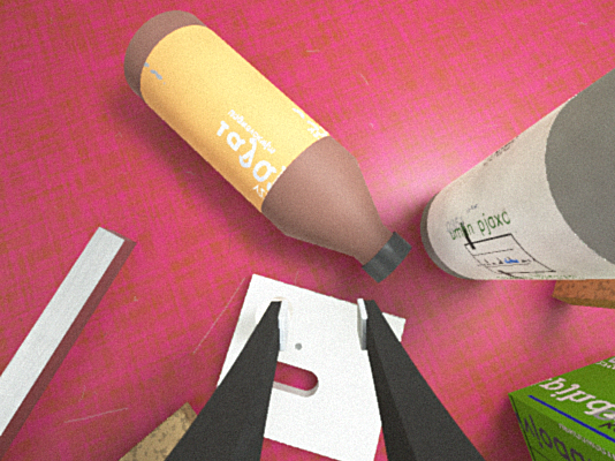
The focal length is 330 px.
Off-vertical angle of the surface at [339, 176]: 59 degrees
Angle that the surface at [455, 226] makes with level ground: 90 degrees
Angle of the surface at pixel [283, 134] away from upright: 80 degrees
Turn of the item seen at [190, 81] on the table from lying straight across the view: 43 degrees
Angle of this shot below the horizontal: 81 degrees
